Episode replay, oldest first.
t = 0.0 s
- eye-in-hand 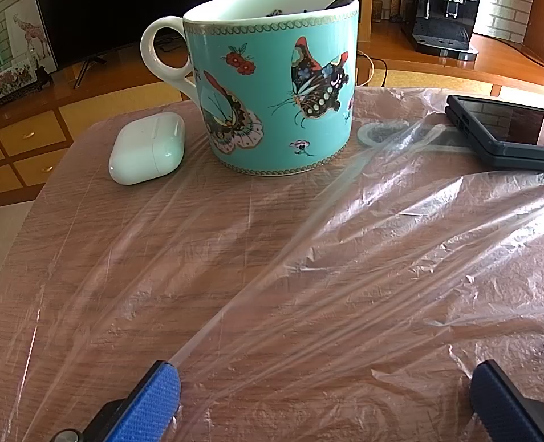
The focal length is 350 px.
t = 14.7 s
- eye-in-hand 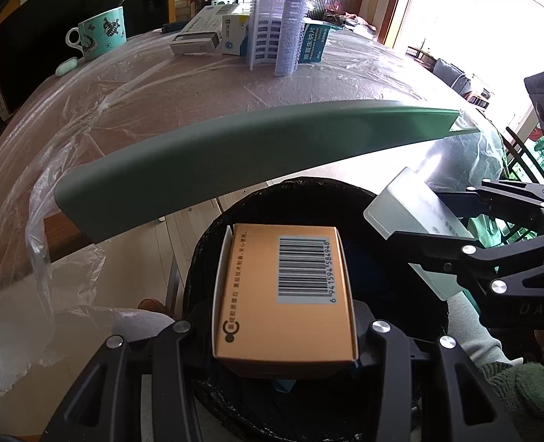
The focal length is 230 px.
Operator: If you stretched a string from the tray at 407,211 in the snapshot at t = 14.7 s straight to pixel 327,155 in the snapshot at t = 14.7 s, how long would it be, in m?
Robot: 0.053 m
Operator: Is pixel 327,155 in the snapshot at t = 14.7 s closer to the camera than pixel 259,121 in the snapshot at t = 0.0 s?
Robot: Yep
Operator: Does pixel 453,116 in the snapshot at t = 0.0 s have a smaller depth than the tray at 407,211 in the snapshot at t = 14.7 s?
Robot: Nope
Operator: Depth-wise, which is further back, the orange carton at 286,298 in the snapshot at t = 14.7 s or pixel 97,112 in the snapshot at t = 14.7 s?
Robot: Pixel 97,112 in the snapshot at t = 14.7 s
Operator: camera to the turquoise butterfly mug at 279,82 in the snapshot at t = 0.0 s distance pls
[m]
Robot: 0.139 m
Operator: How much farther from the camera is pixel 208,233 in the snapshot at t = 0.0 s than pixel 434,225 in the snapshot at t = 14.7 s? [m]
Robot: 0.045 m
